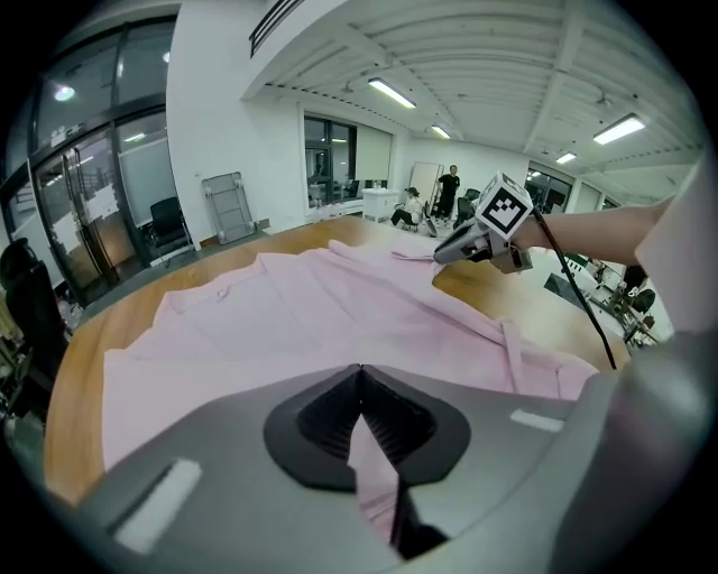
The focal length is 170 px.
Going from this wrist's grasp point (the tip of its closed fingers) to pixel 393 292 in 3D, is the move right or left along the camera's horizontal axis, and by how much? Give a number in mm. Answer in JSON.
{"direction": "right", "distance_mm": 45}

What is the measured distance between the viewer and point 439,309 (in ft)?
0.688

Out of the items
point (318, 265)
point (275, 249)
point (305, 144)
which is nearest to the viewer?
point (318, 265)

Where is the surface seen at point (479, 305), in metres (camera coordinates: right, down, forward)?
(0.205, 0.036, 0.245)

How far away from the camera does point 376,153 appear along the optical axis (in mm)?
4411

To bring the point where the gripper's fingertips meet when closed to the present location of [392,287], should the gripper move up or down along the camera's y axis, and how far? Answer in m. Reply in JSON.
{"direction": "up", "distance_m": 0.048}

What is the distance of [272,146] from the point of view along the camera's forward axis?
2.347 meters

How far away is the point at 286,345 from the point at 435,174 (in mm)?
6526

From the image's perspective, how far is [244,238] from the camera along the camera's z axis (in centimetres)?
260.9

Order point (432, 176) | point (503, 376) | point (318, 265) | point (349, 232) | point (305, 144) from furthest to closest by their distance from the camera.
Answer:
point (432, 176), point (305, 144), point (349, 232), point (318, 265), point (503, 376)

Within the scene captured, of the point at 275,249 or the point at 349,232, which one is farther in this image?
the point at 349,232

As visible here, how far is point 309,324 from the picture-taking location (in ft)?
0.655

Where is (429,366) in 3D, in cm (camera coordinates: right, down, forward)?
(6.9, 7.9, 14.6)

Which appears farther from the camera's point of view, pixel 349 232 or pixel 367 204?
pixel 367 204

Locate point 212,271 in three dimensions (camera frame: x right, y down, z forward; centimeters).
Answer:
(-31.4, -2.6, 30.4)

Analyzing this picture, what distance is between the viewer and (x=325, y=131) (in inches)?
125.34

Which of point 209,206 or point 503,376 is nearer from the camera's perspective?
point 503,376

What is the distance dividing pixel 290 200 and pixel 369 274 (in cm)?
359.8

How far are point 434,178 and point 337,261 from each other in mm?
6325

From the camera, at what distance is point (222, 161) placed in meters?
1.911

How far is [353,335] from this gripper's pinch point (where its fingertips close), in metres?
0.072

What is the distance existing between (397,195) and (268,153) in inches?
121.42

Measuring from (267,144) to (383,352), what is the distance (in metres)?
3.666

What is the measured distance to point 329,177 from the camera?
3828mm

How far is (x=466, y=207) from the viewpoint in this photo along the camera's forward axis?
8.131 ft

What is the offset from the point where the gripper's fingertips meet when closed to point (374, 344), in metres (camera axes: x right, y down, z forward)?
(0.010, 0.009, 0.058)

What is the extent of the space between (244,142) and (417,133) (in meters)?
5.375
